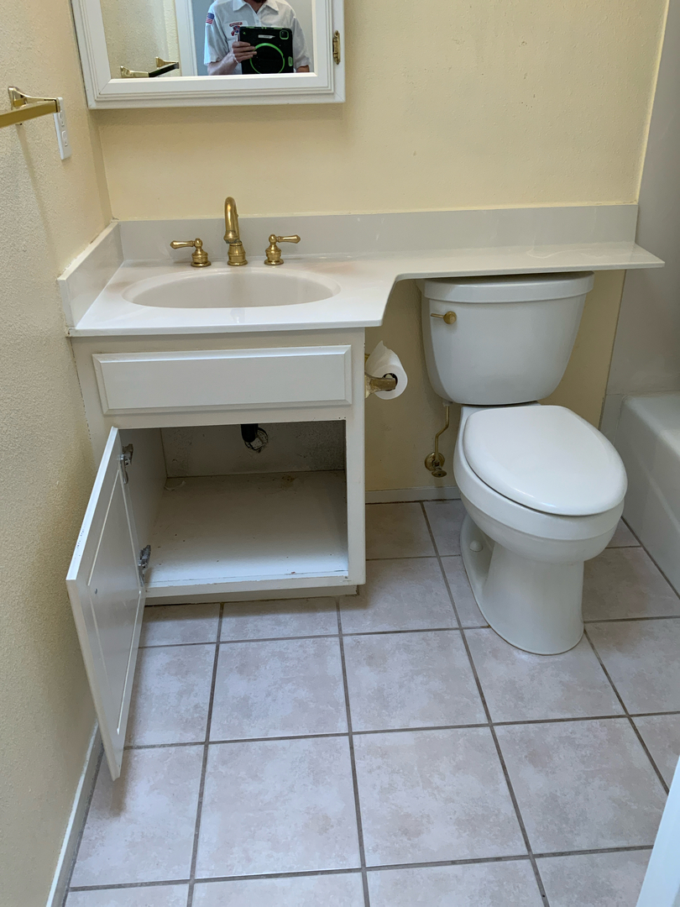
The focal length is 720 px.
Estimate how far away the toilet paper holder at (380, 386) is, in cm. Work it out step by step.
Edges: (364, 384), (397, 384)
True size ≈ 7.0 cm
Apparent size = 397 - 364 = 33 px
Depth = focal length * true size / apparent size = 720 * 7.0 / 33 = 152.7 cm
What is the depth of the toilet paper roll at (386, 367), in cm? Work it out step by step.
Edges: (381, 341), (381, 398)
True size ≈ 12.5 cm
Apparent size = 398 - 341 = 57 px
Depth = focal length * true size / apparent size = 720 * 12.5 / 57 = 157.9 cm
